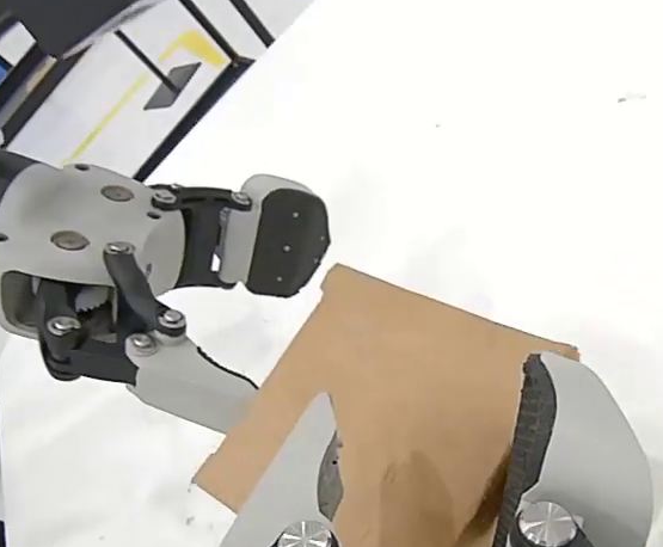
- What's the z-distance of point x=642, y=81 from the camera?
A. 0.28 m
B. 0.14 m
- A
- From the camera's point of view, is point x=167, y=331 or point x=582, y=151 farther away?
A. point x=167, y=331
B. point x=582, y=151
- B
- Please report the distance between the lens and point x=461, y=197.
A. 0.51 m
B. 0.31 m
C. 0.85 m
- B
